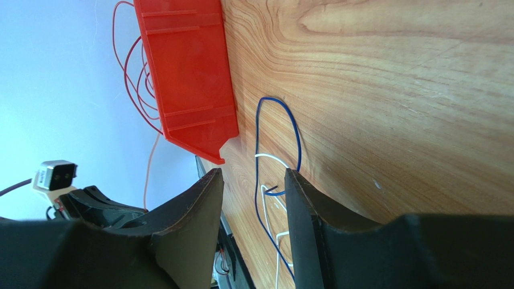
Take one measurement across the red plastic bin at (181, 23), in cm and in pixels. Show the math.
Actual size ~ 7.7 cm
Edge pixels: (153, 85), (229, 74)
Size in pixels = sqrt((229 - 153)**2 + (85 - 74)**2) = 77 px
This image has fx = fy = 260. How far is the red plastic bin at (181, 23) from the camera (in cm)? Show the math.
Distance = focal length * actual size / size in pixels = 260 * 7.7 / 77 = 26.0 cm
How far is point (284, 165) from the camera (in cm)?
17.7
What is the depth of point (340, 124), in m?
0.121
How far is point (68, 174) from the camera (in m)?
0.420
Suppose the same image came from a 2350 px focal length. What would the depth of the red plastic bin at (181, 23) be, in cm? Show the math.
Distance = focal length * actual size / size in pixels = 2350 * 7.7 / 77 = 235.0 cm
